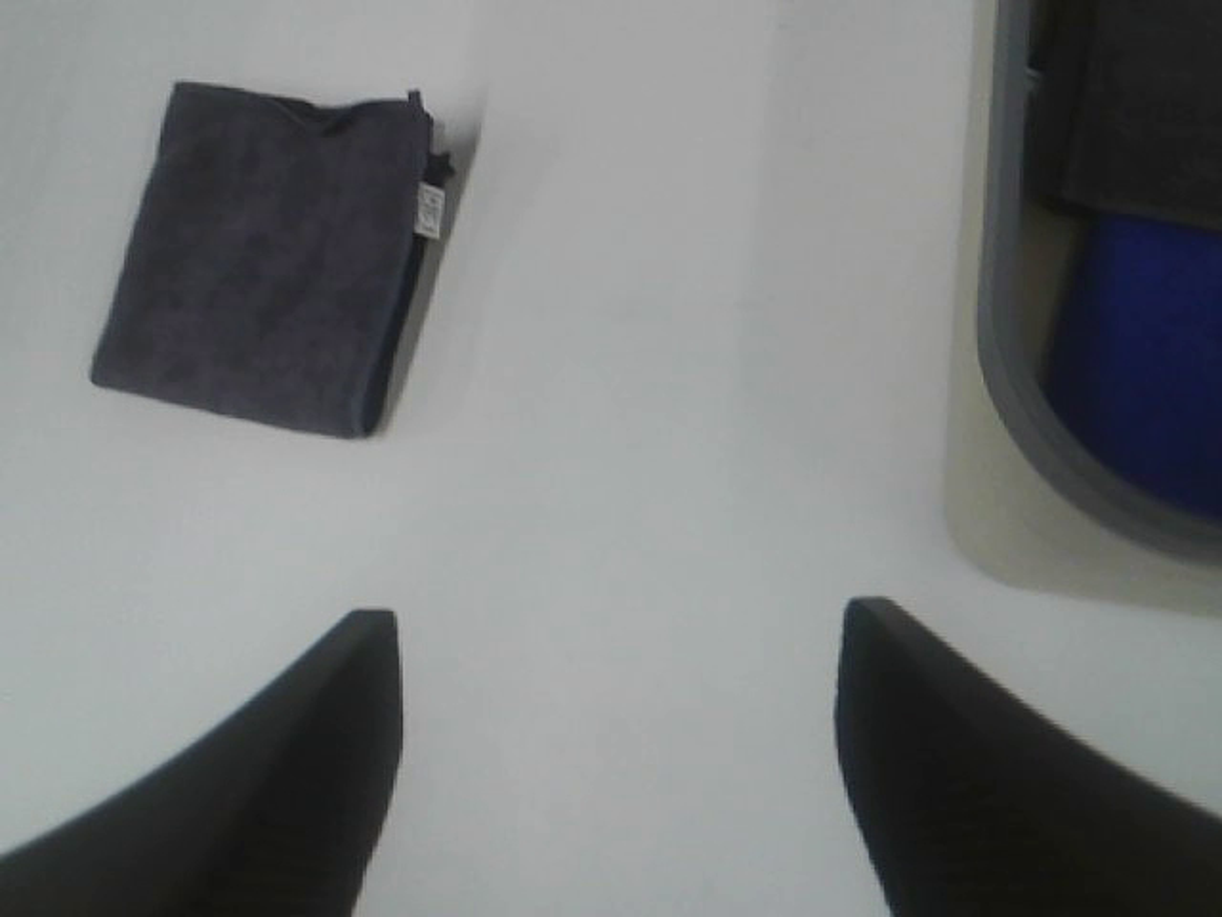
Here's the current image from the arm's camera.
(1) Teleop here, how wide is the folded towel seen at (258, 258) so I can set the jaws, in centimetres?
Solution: 15.4 centimetres
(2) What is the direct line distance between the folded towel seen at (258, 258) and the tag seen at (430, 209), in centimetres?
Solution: 9.0 centimetres
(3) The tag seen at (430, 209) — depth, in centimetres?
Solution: 46.7 centimetres
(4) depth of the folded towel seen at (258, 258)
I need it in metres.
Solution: 0.475 metres
